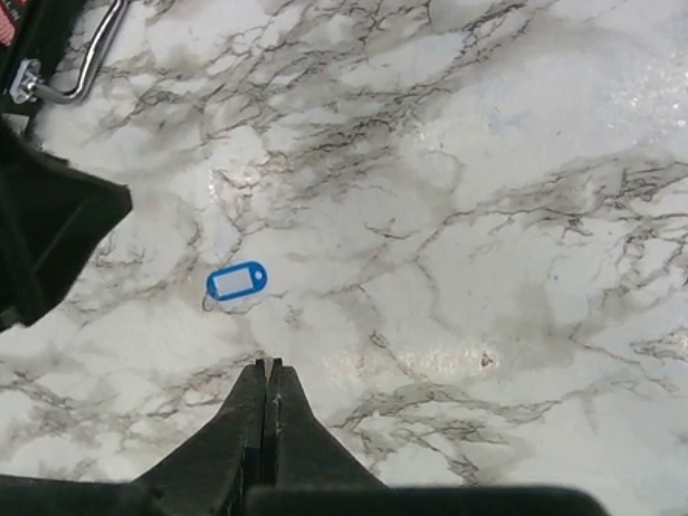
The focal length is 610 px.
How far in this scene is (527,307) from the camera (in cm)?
36.7

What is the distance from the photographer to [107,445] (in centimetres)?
50.0

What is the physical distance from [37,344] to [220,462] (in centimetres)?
49.7

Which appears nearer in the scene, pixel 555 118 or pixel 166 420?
pixel 555 118

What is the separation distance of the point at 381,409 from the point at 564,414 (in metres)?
0.114

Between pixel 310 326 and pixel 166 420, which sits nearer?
pixel 310 326

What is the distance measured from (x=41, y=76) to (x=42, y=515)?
1.586ft

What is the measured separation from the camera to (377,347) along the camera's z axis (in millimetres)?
402

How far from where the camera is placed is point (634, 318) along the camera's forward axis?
0.348 metres

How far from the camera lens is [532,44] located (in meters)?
0.349

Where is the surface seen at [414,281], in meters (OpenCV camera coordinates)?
(0.044, 0.015, 0.389)

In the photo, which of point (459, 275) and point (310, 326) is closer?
point (459, 275)

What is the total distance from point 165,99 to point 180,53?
1.33 inches

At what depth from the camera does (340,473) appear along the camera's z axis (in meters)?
0.082

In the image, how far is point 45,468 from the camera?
53.0 centimetres

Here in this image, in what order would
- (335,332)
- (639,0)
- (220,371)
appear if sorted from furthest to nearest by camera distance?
(220,371), (335,332), (639,0)

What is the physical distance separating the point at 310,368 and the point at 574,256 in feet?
0.604

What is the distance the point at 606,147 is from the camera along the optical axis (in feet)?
1.125

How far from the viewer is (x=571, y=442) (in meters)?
0.367

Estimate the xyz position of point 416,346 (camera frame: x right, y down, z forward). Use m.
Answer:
(0.046, 0.057, 0.393)

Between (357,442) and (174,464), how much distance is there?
1.137 ft

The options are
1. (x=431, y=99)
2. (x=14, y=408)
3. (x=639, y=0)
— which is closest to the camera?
(x=639, y=0)

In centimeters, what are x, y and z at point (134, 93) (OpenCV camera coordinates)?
(-15.4, -12.0, 44.3)
